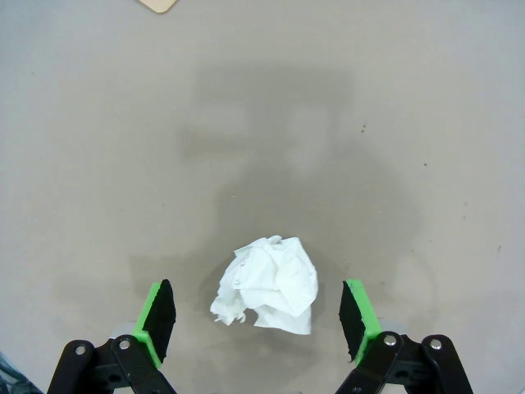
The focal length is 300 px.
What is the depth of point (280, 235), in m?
0.155
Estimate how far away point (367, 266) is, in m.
0.156
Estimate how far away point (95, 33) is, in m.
0.135
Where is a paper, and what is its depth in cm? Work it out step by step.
Pixel: (271, 278)
Edge pixels: (223, 276), (318, 288)
Apparent size = √((318 − 223)² + (288 − 276)²) = 96 px
Physical size ≈ 4.3 cm
Distance = focal length × physical size ÷ apparent size = 300 × 4.3 ÷ 96 = 13.4 cm
